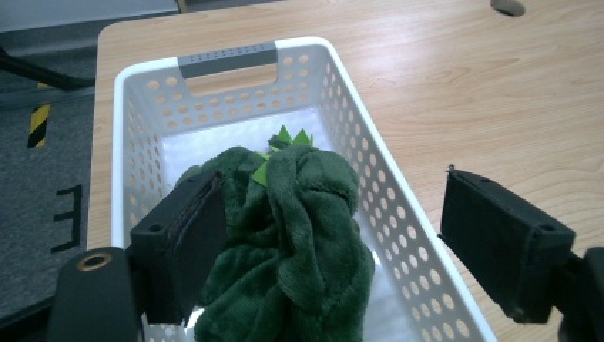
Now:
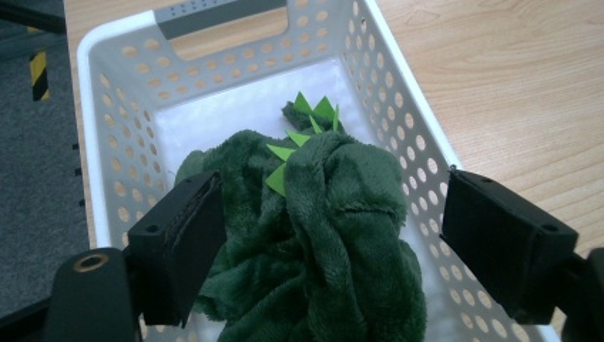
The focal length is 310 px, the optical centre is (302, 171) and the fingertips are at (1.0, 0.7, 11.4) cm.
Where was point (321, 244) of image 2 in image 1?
[290, 213]
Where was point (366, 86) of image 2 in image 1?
[336, 125]
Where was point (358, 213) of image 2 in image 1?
[319, 192]
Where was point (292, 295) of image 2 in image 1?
[266, 274]
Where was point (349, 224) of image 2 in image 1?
[313, 198]
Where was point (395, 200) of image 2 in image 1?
[347, 185]
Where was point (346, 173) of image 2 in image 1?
[312, 163]
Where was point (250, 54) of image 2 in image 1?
[245, 98]
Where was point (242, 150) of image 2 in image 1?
[235, 159]
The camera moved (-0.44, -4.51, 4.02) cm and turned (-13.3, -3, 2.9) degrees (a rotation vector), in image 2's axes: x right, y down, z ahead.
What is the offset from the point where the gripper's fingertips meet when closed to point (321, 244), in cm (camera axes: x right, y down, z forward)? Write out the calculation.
Same point in image 1: (290, 213)
Lens distortion: small
With the camera's turn undone = (290, 213) rotated by (13.3, 3, -2.9) degrees = (307, 141)
Parallax in y = 141 − 244 = -103 px
Pixels from centre = 141 − 171 = -30 px
Depth = (focal length × move down − pixels from centre × move ahead) / parallax = (310 × (-4.51) − (-30) × 4.02) / (-103) = (-1398.1 − (-120.6)) / (-103) = -1277.5 / (-103) = 12.4 cm
Right of the camera = (x − centre x) × depth / focal length = (321 − 302) × 12.4 / 310 = 0.8 cm
Down from the camera = (y − centre y) × depth / focal length = (244 − 171) × 12.4 / 310 = 2.9 cm
From the fingertips = (right, down, depth) − fingertips = (0.8, 2.9, 12.4) − (1.0, 0.7, 11.4) = (-0.2, 2.2, 1.0) cm
Is that point where the fingertips would close? no
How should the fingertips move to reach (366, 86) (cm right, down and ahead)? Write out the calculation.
Same point in image 1: (336, 125)
Lens distortion: small
With the camera's turn undone = (336, 125) rotated by (13.3, 3, -2.9) degrees = (351, 44)
Parallax in y = 44 − 86 = -42 px
Pixels from centre = 44 − 171 = -127 px
Depth = (focal length × move down − pixels from centre × move ahead) / parallax = (310 × (-4.51) − (-127) × 4.02) / (-42) = (-1398.1 − (-510.54)) / (-42) = -887.56 / (-42) = 21.1 cm
Right of the camera = (x − centre x) × depth / focal length = (366 − 302) × 21.1 / 310 = 4.4 cm
Down from the camera = (y − centre y) × depth / focal length = (86 − 171) × 21.1 / 310 = -5.8 cm
From the fingertips = (right, down, depth) − fingertips = (4.4, -5.8, 21.1) − (1.0, 0.7, 11.4) = (3.4, -6.5, 9.7) cm
Is that point where the fingertips would close? no
